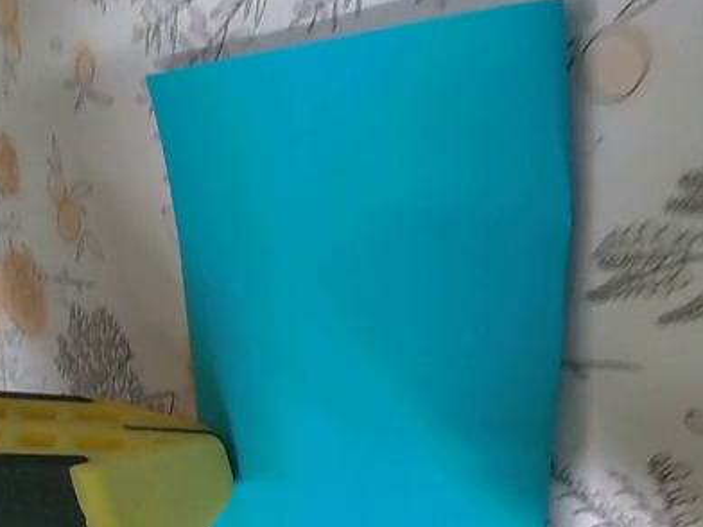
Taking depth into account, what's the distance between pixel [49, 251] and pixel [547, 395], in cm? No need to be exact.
roughly 16 cm
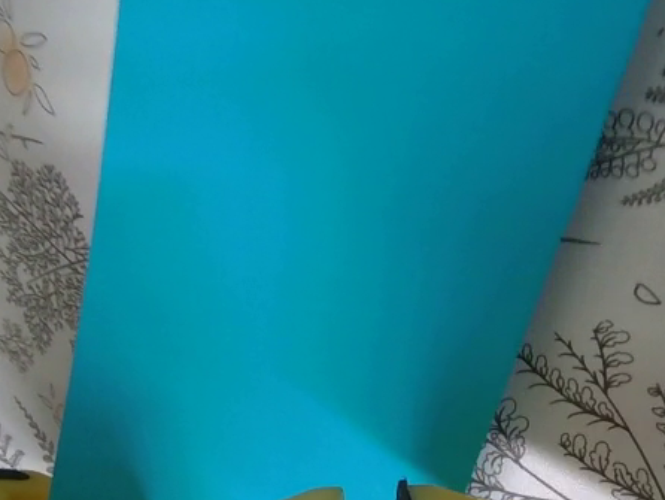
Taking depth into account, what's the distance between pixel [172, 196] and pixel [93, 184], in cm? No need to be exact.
roughly 6 cm
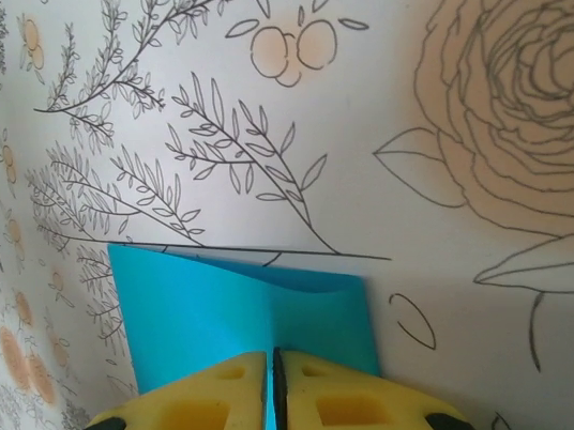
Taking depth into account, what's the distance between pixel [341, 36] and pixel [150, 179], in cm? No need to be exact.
roughly 7 cm
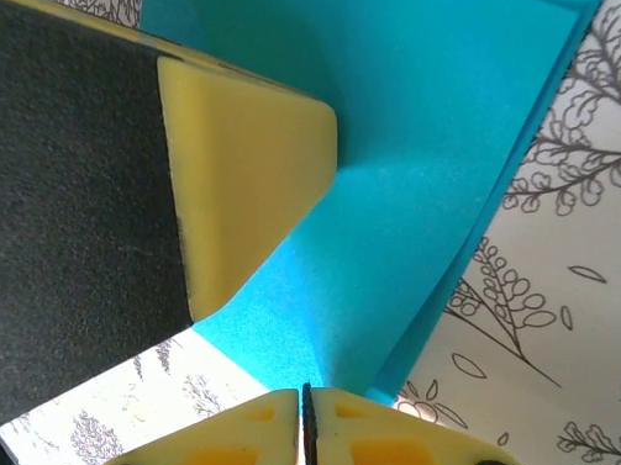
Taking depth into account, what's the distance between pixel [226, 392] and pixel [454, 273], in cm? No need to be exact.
roughly 8 cm
